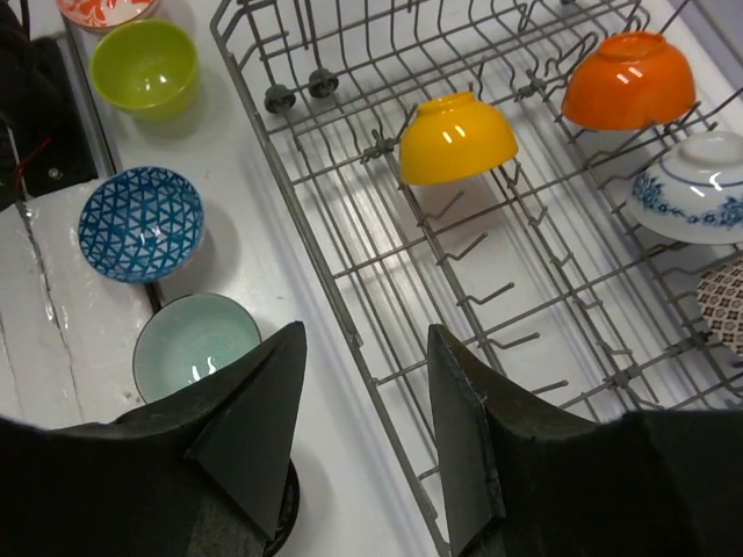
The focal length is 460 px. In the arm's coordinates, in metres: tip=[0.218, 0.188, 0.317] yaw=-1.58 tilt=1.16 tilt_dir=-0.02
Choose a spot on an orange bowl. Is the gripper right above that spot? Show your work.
Orange bowl: pixel (635, 84)
Spot straight below the gripper: (371, 384)
Error right in the picture ≈ 0.228 m
Error up in the picture ≈ 0.246 m
Picture right, in the arm's axes = (cos(yaw), sin(yaw)) = (cos(-1.58), sin(-1.58)) = (-0.009, -1.000)
Picture up, in the arm's axes = (-sin(yaw), cos(yaw)) = (1.000, -0.009)
Move = error right × picture right + error up × picture up = 0.228 × (-0.009, -1.000) + 0.246 × (1.000, -0.009) = (0.244, -0.230) m
Goal = tip + move = (0.218, 0.188) + (0.244, -0.230) = (0.462, -0.042) m
Distance to move = √(0.244² + (-0.230)²) = 0.335 m
Lined up (within 0.02 m)? 0.335 ≥ 0.02, so no
